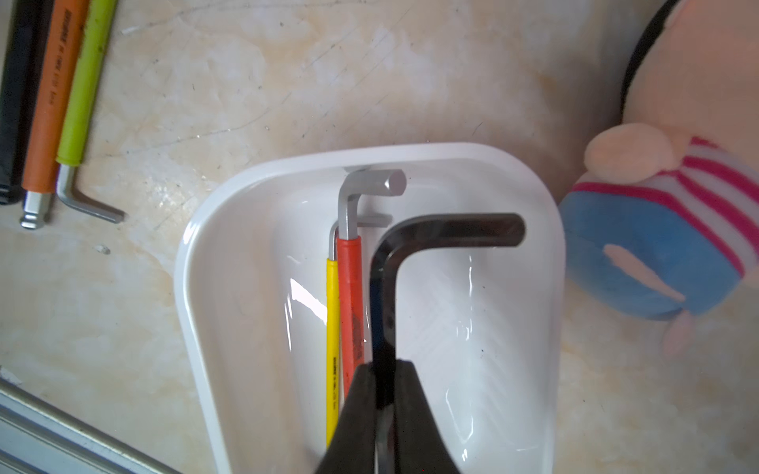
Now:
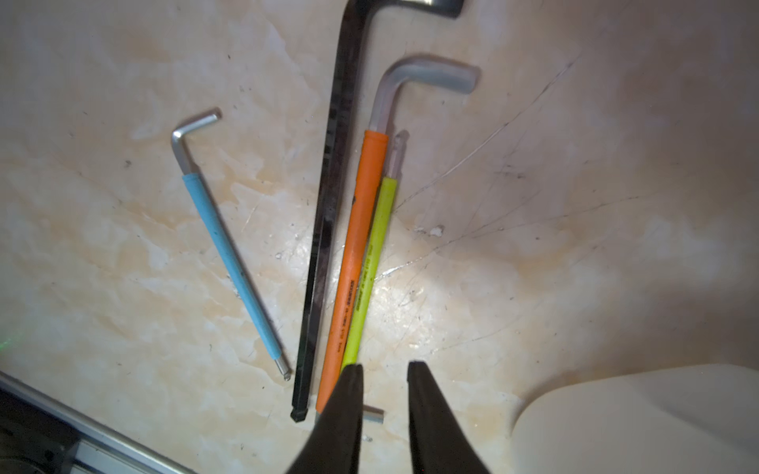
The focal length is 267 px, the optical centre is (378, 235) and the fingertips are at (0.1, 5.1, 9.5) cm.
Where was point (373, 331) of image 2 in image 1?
[110, 104]
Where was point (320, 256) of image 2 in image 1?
out of view
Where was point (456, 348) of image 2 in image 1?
[205, 139]
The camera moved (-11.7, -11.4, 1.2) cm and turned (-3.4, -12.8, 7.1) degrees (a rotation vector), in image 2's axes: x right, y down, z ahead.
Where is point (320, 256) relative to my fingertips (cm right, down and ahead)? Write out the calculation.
Same point in image 1: out of view, so can't triangulate
Depth ~ 14.4 cm
Right of the camera = (x - centre x) * depth / focal length = (320 - 378) * 14.4 / 267 = -3.1 cm
Down from the camera = (y - centre y) * depth / focal length = (256 - 235) * 14.4 / 267 = 1.1 cm
Offset = (right, down, depth) - fingertips = (-3.1, 1.1, 14.4) - (0.1, 5.1, 9.5) = (-3.2, -4.0, 4.9) cm
Would closing now pinch that exact spot? no
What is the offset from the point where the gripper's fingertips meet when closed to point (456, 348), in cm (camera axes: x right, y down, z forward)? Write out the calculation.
Same point in image 1: (205, 139)
Lens distortion: small
With the camera's turn undone = (205, 139) rotated by (3.4, 12.8, -7.1) degrees = (268, 149)
Shift in y = 149 - 348 = -199 px
Pixels from centre = 149 - 235 = -86 px
Depth = (focal length * move down - pixels from centre * move ahead) / shift = (267 * (-11.4) - (-86) * 1.2) / (-199) = (-3043.8 - (-103.2)) / (-199) = -2940.6 / (-199) = 14.8 cm
Right of the camera ~ 4.3 cm
Down from the camera ~ 5.9 cm
Offset = (right, down, depth) - fingertips = (4.3, 5.9, 14.8) - (0.1, 5.1, 9.5) = (4.2, 0.8, 5.3) cm
Would closing now pinch that exact spot? no
